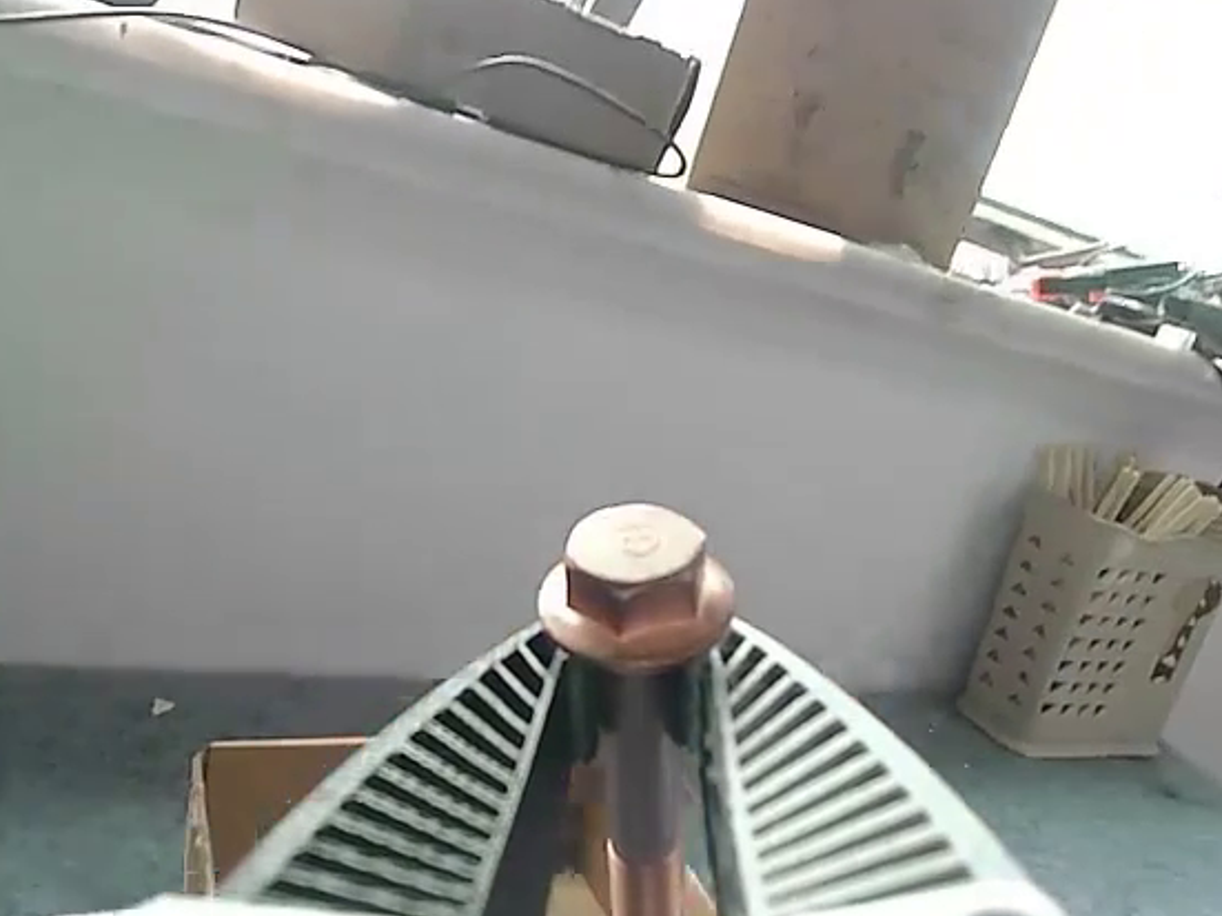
the perforated basket at <1101, 619> z distance from camera - 612 millimeters
estimated width of the perforated basket at <1101, 619> - 138 millimeters
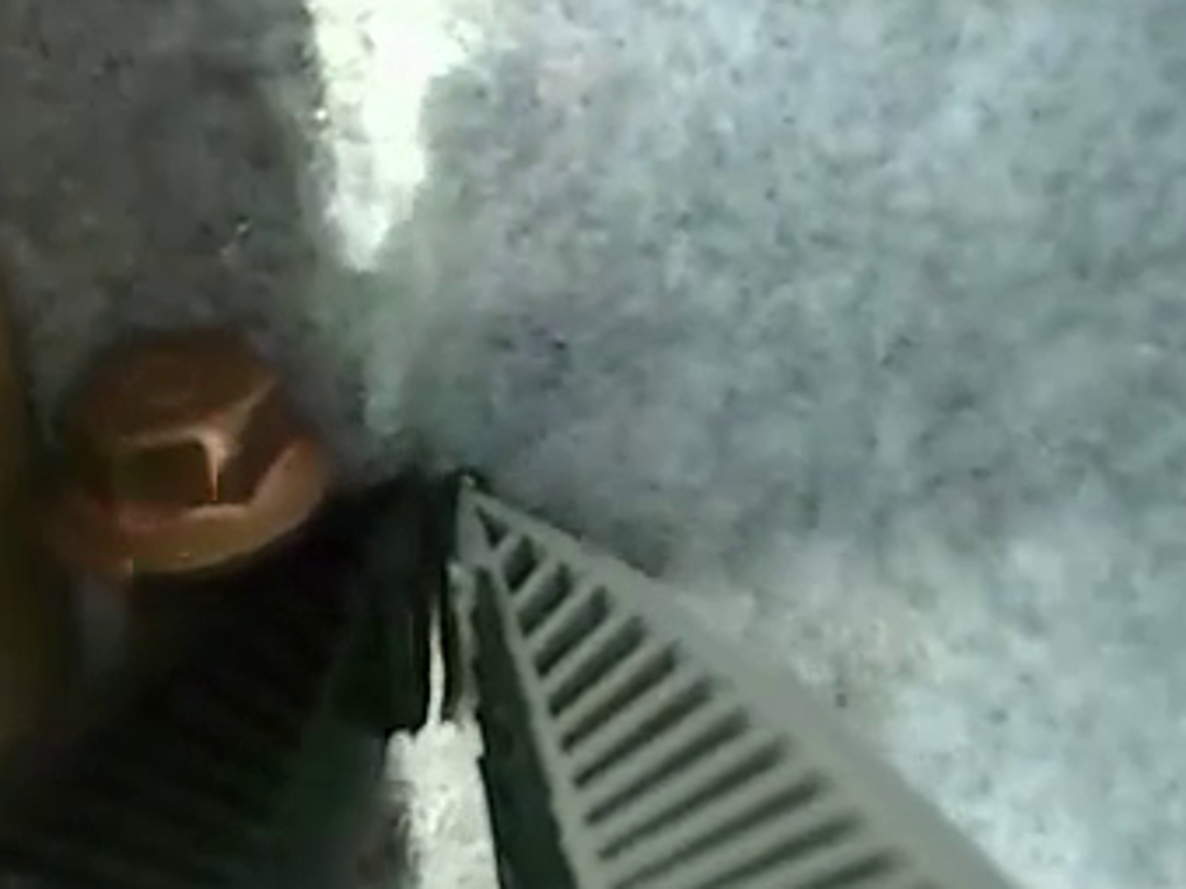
the copper-headed bolt at <183, 456> z distance from camera - 100 millimeters
estimated width of the copper-headed bolt at <183, 456> - 18 millimeters
